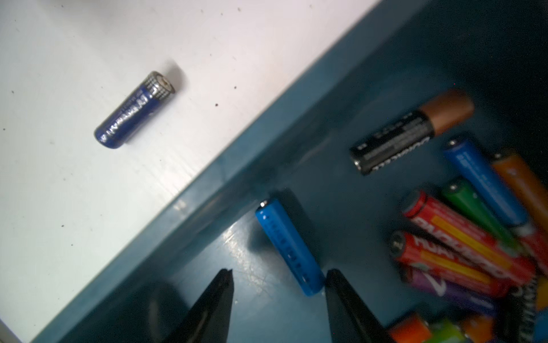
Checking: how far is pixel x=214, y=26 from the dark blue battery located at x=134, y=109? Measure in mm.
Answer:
56 mm.
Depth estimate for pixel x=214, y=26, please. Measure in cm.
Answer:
9.3 cm.
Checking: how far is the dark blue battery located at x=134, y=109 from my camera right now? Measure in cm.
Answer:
9.9 cm.
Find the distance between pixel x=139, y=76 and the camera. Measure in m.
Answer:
0.102 m.
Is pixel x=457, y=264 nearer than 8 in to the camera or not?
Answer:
Yep.
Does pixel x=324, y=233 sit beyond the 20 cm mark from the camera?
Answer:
Nope.
